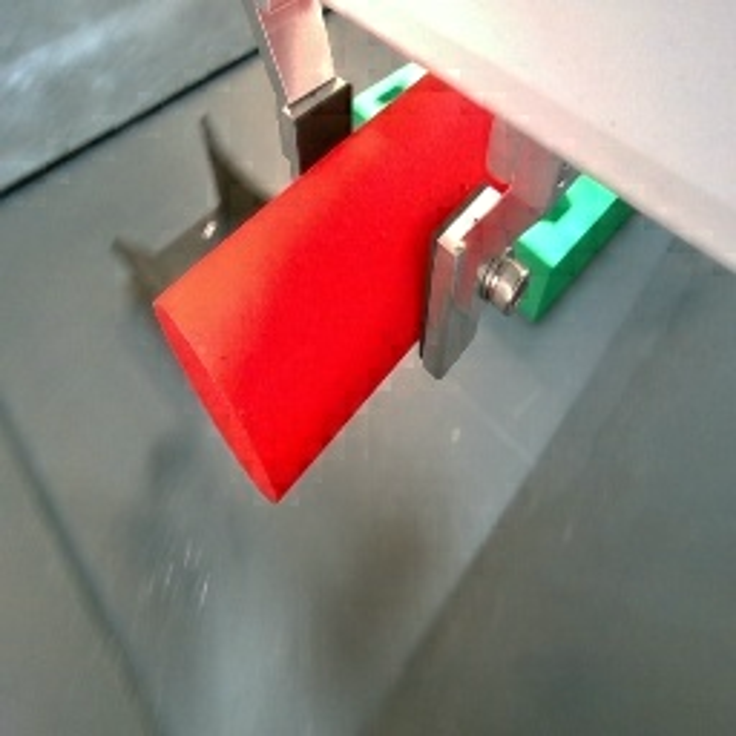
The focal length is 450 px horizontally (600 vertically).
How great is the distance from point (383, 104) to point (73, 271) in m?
0.31

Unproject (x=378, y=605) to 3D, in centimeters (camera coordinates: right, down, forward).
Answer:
(1.1, 10.7, 26.8)

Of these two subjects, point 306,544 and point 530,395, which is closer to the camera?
point 306,544

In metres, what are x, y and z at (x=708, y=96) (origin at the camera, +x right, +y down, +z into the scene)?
(0.040, -0.023, 0.051)

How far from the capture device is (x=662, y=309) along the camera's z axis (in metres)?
0.34

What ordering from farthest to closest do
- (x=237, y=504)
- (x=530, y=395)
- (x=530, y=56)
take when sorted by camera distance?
(x=530, y=395) → (x=237, y=504) → (x=530, y=56)

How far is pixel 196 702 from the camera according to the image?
24.6cm

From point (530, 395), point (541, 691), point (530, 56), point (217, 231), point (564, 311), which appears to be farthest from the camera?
point (217, 231)

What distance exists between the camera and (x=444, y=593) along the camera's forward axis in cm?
27.2

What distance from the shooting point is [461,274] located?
0.11 meters

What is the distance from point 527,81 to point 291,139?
0.308ft

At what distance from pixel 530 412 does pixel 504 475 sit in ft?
0.15

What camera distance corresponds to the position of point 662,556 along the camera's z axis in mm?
197

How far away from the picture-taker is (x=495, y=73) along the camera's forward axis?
0.07 m

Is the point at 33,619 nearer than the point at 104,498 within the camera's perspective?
Yes

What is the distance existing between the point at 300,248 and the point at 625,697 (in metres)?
0.17

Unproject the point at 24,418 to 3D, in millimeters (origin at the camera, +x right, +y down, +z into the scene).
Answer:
(-248, 28, 329)

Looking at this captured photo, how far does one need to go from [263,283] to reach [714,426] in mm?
243

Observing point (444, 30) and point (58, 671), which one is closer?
point (444, 30)

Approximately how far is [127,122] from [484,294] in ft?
1.68

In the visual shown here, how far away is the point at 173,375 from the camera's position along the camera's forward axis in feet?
1.13

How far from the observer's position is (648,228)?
1.386 feet

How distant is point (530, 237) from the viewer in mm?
343
